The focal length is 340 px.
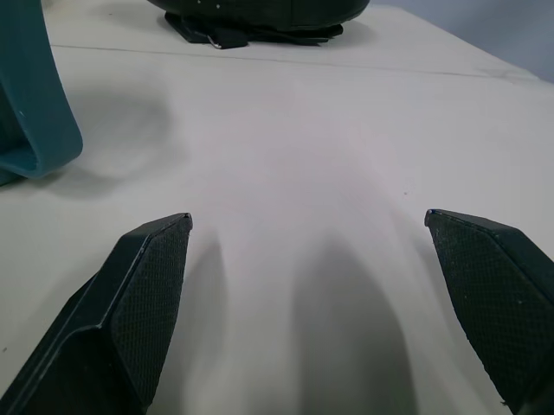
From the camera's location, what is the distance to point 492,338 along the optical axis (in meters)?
0.071

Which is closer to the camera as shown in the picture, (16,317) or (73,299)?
(73,299)

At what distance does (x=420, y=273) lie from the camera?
12.4 centimetres

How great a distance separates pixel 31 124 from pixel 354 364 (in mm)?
122

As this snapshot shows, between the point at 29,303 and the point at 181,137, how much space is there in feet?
0.345

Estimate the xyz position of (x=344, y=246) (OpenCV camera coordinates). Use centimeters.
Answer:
(2.8, 1.5, 13.2)

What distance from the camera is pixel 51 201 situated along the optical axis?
0.435 feet

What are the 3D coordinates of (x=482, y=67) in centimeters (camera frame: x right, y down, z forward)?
(20.8, -13.9, 33.4)

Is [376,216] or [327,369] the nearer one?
[327,369]

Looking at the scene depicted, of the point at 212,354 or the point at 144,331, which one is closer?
the point at 144,331

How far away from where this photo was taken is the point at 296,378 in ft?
0.308

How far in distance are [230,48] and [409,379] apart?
0.295 meters

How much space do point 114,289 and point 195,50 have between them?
27.8cm

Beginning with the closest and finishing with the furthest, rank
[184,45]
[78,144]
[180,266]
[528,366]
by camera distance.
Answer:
[528,366] → [180,266] → [78,144] → [184,45]

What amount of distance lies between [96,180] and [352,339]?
0.398 ft

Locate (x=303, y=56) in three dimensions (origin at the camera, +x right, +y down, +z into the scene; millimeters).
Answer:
(28, -138, 310)

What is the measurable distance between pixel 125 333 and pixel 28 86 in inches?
3.36

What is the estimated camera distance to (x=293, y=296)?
113 millimetres

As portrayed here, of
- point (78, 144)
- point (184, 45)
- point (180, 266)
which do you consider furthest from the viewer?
point (184, 45)

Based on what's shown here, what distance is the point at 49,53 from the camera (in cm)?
10.5

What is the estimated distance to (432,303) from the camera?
114mm

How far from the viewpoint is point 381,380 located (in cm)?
9.4

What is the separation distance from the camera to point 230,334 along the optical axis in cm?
10.2
